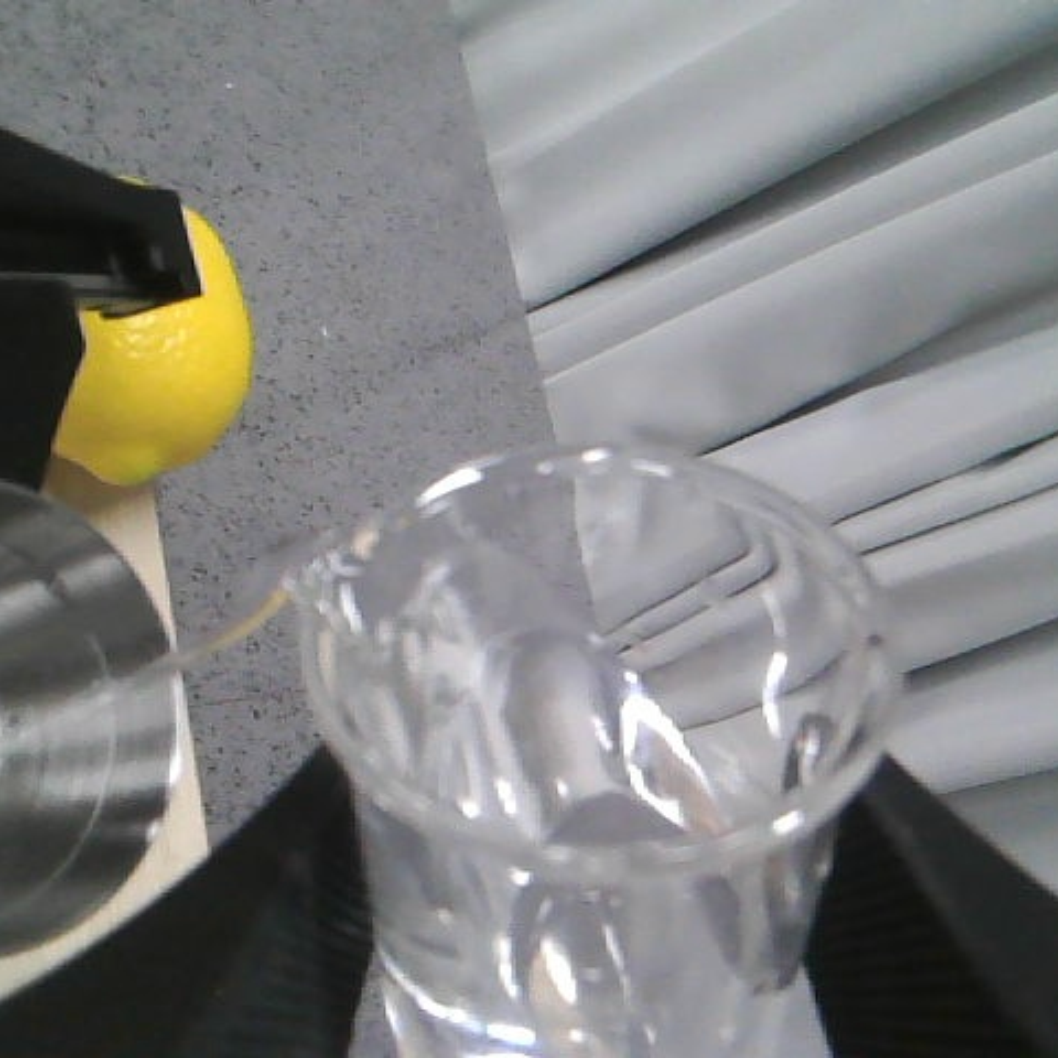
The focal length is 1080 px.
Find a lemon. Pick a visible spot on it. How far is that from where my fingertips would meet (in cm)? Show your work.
Where the fingertips would meet: pixel (609, 799), depth ≈ 11.7 cm
Lemon: pixel (166, 373), depth ≈ 27.7 cm
Forward = object depth - fingertip depth = 27.7 - 11.7 = 16.0 cm
Right of the fingertips ≈ -11.2 cm
Down from the fingertips ≈ -6.6 cm
Distance = √(forward² + right² + down²) = √(16.0² + (-11.2)² + (-6.6)²) = 20.6 cm
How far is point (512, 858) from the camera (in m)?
0.069
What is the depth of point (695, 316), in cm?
60.2
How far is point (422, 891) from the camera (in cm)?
7.8
